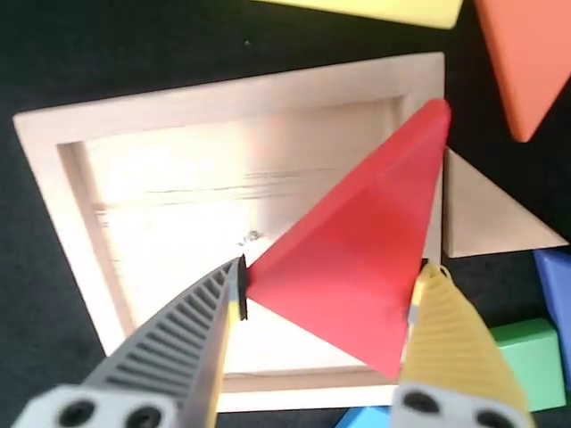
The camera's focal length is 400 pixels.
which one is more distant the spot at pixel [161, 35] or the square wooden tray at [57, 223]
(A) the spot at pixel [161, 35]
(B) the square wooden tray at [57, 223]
(B) the square wooden tray at [57, 223]
